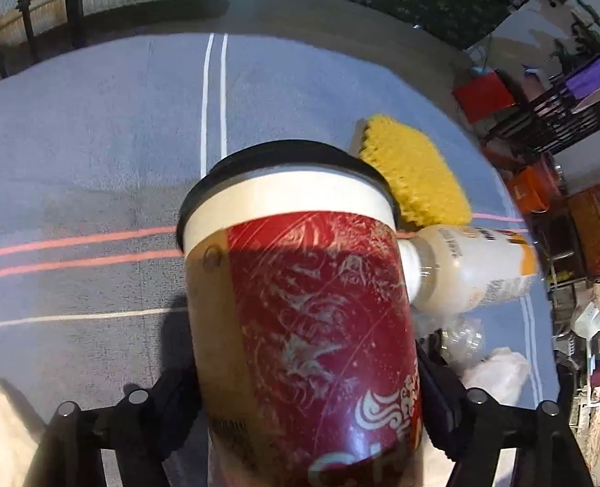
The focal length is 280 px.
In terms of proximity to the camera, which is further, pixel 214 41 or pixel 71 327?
pixel 214 41

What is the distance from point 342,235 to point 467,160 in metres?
0.23

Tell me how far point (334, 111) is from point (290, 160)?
133 millimetres

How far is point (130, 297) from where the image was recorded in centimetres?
11.0

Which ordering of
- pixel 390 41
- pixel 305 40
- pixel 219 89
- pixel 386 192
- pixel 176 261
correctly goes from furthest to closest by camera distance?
pixel 390 41, pixel 305 40, pixel 219 89, pixel 176 261, pixel 386 192

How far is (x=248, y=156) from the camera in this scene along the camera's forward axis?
0.254 feet

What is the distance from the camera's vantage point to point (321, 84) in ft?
0.62

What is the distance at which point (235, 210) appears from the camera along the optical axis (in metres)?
0.07

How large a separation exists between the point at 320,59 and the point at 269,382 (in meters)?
0.24

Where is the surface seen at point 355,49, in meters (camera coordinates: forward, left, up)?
(1.136, -0.262, 0.973)

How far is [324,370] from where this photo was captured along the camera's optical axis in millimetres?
60

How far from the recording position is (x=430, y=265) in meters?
0.11

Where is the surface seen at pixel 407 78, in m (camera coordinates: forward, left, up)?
(1.192, -0.533, 0.858)

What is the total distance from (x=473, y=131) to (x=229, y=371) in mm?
1695

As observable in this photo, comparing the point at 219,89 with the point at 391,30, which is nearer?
the point at 219,89

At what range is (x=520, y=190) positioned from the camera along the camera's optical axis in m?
1.26

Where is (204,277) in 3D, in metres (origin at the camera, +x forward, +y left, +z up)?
(0.075, 0.027, -0.009)

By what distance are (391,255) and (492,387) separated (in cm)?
8.2

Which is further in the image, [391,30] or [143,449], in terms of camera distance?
[391,30]

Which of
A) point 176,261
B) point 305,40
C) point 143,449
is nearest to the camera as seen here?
point 143,449

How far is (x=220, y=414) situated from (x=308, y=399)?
0.03 meters

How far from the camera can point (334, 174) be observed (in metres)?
0.08

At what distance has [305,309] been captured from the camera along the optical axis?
6.4cm
